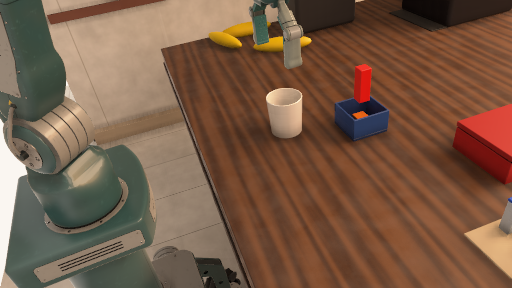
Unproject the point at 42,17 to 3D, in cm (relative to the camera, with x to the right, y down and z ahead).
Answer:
(-31.0, -18.4, 55.5)

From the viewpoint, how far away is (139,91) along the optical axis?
2.443 metres

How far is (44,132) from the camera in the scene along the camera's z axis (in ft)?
2.027

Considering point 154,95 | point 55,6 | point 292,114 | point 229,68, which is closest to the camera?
point 292,114

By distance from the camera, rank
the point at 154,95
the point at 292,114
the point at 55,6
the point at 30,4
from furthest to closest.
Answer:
1. the point at 154,95
2. the point at 55,6
3. the point at 292,114
4. the point at 30,4

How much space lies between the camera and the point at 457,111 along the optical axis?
984mm

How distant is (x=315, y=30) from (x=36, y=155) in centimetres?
117.4

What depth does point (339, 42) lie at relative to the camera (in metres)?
1.423

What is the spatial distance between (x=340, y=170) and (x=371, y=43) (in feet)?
2.338

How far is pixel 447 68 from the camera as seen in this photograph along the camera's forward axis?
117.0 cm

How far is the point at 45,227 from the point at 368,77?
752 mm

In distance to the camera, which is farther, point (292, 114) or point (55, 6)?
point (55, 6)

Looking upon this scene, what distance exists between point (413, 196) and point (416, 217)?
56 millimetres

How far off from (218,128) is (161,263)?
0.427 m

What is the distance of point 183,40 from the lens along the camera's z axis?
2361 millimetres

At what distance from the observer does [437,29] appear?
1403 millimetres

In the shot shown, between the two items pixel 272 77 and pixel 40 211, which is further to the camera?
pixel 272 77

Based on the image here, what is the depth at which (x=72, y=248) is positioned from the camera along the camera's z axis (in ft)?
2.290

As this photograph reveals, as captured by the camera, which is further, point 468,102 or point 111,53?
point 111,53

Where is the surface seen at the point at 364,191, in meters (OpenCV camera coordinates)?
(0.226, 0.099, 0.796)

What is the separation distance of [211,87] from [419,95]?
24.87 inches

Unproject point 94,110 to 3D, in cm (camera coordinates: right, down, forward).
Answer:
(-101.8, -21.1, 241.2)

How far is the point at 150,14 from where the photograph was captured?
221.7 centimetres
